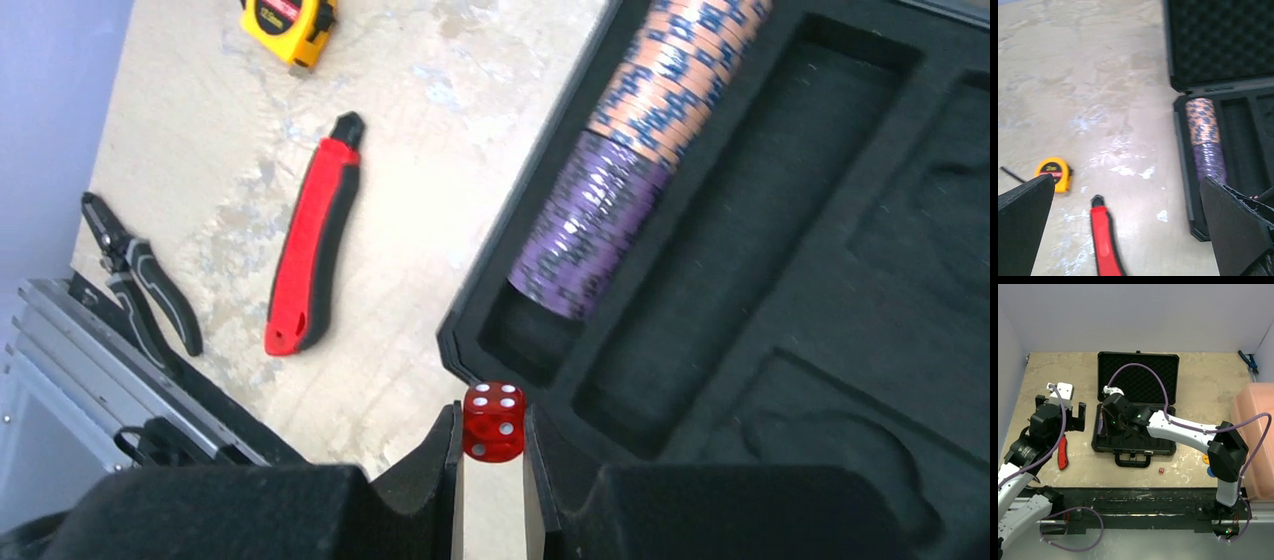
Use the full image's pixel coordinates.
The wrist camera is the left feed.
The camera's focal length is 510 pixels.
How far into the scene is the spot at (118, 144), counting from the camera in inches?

About 15.9 inches from the camera.

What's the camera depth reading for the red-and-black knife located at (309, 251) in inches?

12.2 inches, roughly.

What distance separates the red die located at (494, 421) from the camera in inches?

Close to 5.2 inches.

